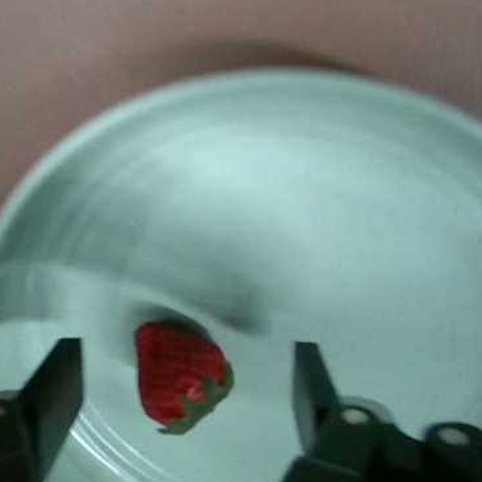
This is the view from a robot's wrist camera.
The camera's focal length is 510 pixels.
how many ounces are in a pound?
16 ounces
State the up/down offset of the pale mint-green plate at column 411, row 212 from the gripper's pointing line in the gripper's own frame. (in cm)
up 5.6 cm
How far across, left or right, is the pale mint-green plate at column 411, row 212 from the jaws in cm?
right 6.9 cm
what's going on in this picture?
a red strawberry with green leaves sits on a pale green plate, with two dark gripper jaws reaching in from the bottom of the view.
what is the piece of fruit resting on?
a plate
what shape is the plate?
round
